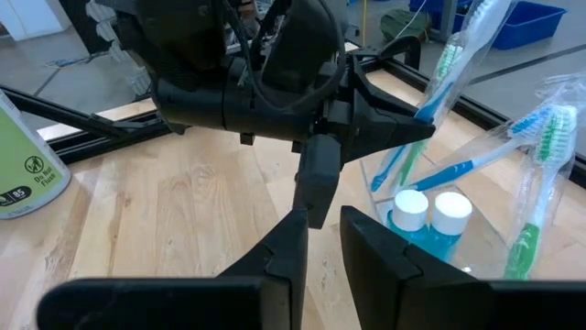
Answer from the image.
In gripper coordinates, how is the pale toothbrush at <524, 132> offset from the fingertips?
It's 0.118 m right, 0.016 m up and 0.065 m forward.
